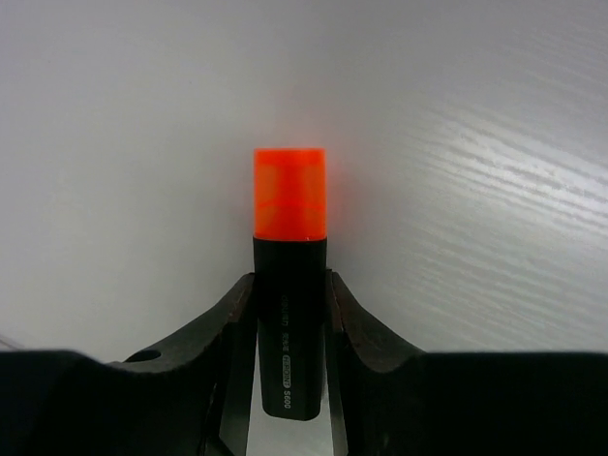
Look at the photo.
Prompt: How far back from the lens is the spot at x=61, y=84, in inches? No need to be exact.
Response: about 7 in

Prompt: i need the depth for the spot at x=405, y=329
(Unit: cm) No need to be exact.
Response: about 15 cm

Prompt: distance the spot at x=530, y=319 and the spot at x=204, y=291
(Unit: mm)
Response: about 128 mm

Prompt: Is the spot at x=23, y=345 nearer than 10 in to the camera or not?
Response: yes

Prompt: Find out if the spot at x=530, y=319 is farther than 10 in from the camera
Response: no

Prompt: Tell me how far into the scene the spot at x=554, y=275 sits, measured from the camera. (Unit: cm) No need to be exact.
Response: about 14 cm

